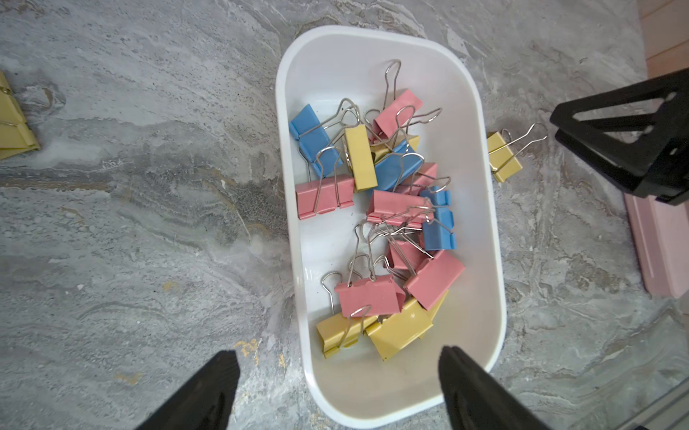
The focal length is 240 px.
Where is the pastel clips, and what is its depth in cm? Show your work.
Location: (376, 209)
Opposite edges: (369, 205), (433, 214)
Size in pixels = sqrt((433 - 369)**2 + (214 - 205)**2) = 65 px
Real size ~ 5.5 cm
Distance = focal length * real size / size in pixels = 240 * 5.5 / 65 = 20.3 cm
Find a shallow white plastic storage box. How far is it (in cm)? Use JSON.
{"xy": [335, 63], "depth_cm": 17.7}
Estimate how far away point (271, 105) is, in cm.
20.4
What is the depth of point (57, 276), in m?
0.155
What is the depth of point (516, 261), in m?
0.284
